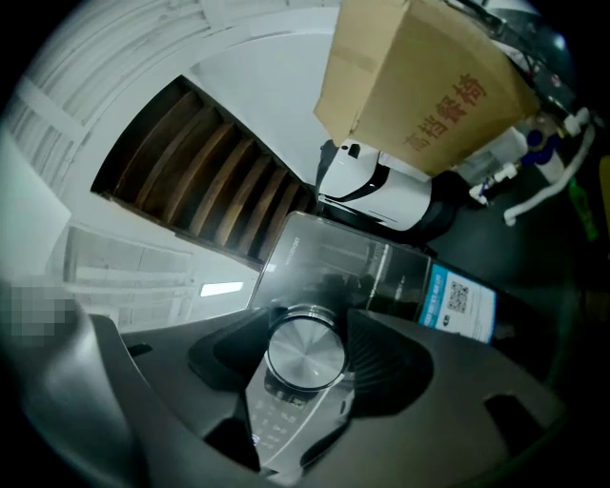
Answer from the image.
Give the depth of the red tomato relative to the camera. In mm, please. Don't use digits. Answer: No red tomato visible.
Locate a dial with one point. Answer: (302, 355)
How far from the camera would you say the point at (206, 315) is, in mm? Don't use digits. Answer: Two thousand three millimetres.
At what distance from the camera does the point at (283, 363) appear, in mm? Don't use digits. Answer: Eighty millimetres.
